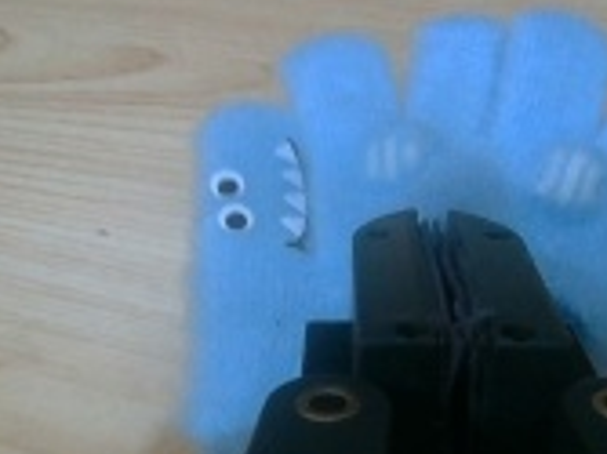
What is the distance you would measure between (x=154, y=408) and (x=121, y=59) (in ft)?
0.345

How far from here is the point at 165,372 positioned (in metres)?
0.174

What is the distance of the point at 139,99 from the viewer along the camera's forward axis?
0.714 feet

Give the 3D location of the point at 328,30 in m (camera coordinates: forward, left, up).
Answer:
(0.220, -0.008, 0.054)

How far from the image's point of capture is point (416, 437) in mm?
79

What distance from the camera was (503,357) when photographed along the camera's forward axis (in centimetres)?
7.7

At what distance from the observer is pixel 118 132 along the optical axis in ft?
0.699

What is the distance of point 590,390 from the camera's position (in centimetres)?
7.3

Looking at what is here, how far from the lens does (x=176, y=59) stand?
0.224m

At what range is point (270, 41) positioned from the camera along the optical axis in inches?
8.70

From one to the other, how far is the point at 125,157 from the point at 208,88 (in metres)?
0.029

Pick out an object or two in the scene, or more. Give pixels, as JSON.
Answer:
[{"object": "fuzzy blue monster-face glove", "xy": [456, 183]}]

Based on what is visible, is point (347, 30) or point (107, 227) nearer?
point (107, 227)

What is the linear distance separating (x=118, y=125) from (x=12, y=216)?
0.118ft

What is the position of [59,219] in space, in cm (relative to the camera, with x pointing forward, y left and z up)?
(20.1, 6.0, 0.2)
